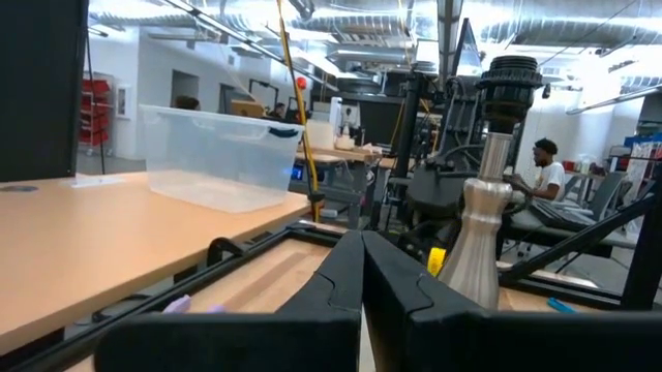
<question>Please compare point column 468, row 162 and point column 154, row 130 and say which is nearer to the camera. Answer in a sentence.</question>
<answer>I'd say point column 468, row 162.</answer>
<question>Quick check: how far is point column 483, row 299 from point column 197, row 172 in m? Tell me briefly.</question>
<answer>Looks like 0.860m.</answer>
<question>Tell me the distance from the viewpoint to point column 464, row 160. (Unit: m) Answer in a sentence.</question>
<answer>It's 0.507m away.</answer>
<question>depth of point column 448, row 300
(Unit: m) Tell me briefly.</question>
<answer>Around 0.063m.</answer>
